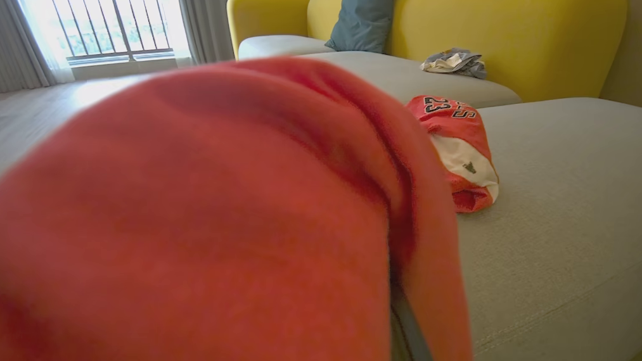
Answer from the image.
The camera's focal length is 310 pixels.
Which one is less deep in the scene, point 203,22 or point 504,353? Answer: point 504,353
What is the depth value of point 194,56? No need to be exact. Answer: 313 centimeters
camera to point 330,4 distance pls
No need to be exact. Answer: 209 centimeters
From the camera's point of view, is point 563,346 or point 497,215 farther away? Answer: point 497,215
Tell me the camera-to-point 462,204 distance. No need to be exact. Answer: 32 centimeters
